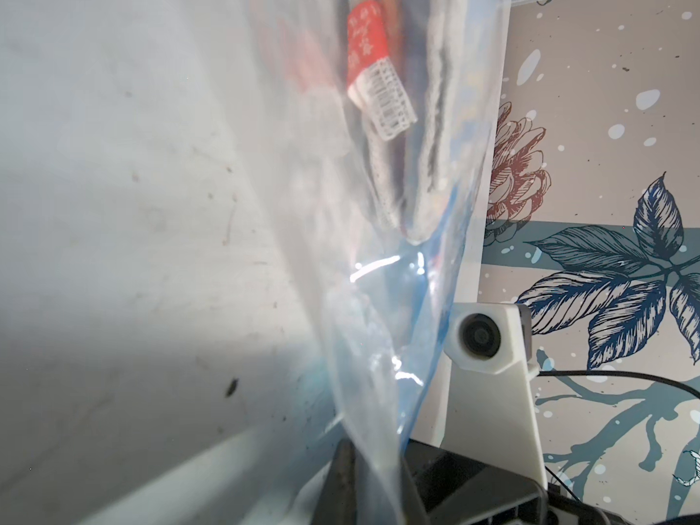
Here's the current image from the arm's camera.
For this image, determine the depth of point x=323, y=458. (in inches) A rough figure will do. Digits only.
5
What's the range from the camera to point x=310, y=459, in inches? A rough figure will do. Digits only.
5
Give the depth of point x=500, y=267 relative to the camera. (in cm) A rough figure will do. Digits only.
65
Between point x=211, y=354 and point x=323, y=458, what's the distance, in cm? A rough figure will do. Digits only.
8
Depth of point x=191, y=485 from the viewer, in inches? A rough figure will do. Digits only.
3
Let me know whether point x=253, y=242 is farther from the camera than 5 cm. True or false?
True.
